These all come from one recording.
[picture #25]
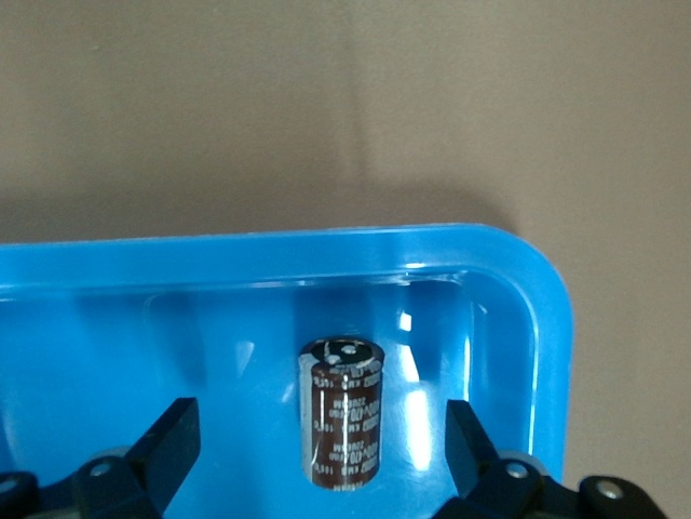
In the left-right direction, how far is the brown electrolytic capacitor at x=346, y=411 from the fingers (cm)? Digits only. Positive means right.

0.9

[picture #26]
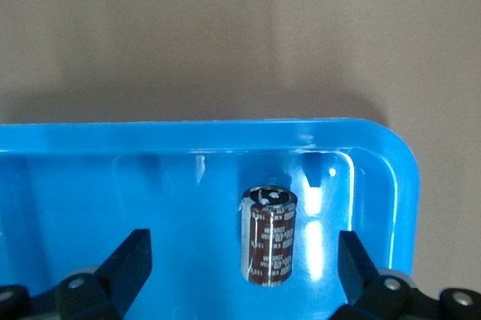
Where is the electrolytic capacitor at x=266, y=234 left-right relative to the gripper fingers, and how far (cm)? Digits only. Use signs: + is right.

1.1

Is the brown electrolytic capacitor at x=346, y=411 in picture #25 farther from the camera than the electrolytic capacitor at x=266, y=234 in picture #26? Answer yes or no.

No

